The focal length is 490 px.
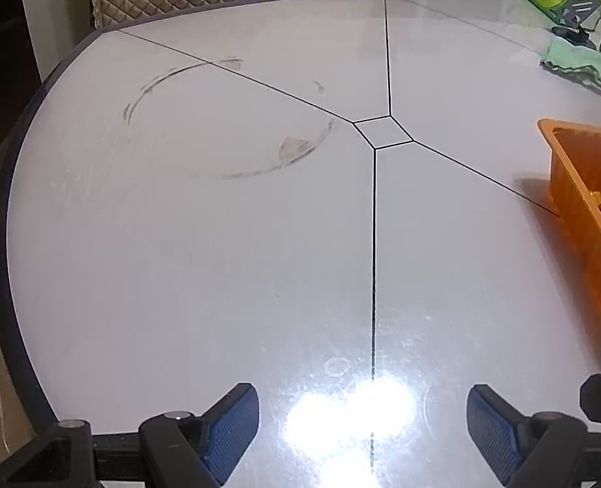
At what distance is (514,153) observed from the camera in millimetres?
463

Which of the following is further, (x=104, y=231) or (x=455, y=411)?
(x=104, y=231)

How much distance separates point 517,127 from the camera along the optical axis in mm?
495

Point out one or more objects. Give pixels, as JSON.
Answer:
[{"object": "tray", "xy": [583, 175]}]

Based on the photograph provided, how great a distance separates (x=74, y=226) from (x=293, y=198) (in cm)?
18.5

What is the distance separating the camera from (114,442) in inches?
3.56

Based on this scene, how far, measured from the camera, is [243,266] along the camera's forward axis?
353 mm

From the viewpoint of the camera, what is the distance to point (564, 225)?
1.298 ft

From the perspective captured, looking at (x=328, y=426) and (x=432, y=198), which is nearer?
(x=328, y=426)

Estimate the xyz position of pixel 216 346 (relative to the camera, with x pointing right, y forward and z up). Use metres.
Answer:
(-0.056, 0.309, -0.066)

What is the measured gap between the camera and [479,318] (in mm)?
331

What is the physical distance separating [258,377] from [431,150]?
0.279 m

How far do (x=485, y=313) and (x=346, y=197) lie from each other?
5.86 inches

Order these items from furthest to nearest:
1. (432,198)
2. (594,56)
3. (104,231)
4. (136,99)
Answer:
(594,56) > (136,99) > (432,198) > (104,231)

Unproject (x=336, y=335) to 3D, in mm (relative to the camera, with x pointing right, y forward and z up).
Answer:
(24, 319, -61)

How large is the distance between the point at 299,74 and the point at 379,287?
0.299 meters

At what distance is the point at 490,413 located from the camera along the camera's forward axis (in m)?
0.111

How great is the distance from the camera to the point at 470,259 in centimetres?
36.6
